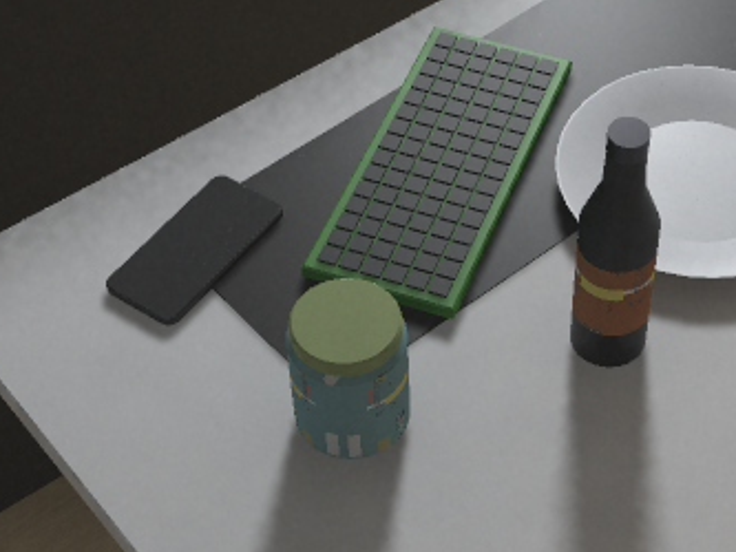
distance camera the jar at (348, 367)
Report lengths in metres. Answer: 1.28 meters
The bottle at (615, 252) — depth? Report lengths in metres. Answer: 1.31 meters
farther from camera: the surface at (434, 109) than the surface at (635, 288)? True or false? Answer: True
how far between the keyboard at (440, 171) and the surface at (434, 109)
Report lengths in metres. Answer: 0.07 meters
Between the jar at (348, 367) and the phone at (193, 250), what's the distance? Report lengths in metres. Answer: 0.26 meters
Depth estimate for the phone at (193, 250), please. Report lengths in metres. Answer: 1.50 meters
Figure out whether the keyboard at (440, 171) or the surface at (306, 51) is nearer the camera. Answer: The keyboard at (440, 171)
